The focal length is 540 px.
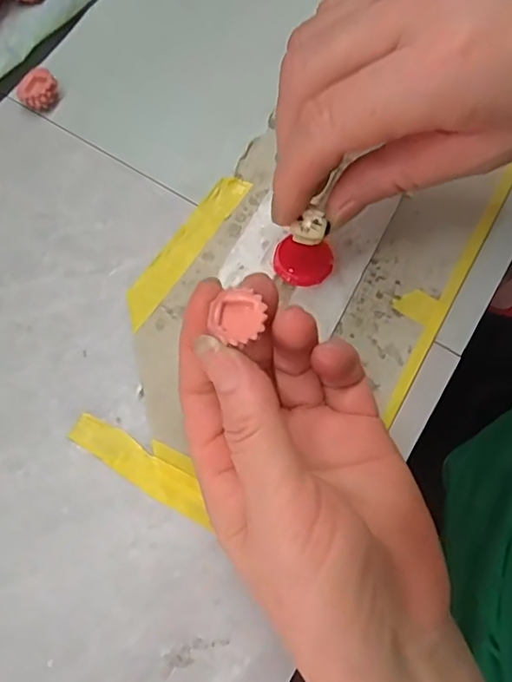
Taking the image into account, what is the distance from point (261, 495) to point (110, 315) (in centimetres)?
12.2

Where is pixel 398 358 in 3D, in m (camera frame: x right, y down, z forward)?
(0.064, 0.008, 0.243)

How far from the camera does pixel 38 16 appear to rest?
280mm

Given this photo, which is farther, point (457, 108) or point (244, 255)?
point (244, 255)

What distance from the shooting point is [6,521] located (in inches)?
8.66

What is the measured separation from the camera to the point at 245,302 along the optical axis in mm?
179

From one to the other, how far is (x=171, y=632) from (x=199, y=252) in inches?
6.42

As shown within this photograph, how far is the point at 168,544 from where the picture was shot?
22.0cm

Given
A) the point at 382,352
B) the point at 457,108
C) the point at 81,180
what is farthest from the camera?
the point at 81,180

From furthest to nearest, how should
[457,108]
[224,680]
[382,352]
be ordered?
[382,352]
[224,680]
[457,108]

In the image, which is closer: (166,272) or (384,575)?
(384,575)

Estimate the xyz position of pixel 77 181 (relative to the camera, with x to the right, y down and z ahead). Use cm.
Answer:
(-8.8, -7.9, 26.8)

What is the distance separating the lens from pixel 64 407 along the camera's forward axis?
234 mm

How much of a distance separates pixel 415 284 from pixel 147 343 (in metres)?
0.127

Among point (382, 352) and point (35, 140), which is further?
point (35, 140)

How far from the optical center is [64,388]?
23.7 cm

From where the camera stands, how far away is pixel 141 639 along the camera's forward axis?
0.210 meters

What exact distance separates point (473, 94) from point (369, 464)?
126mm

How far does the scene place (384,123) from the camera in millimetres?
166

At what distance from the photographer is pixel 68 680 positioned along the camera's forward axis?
205mm

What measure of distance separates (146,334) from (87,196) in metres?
0.080

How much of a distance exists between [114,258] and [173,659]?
0.172 m

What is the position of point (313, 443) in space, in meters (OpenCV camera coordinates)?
(0.022, 0.039, 0.203)
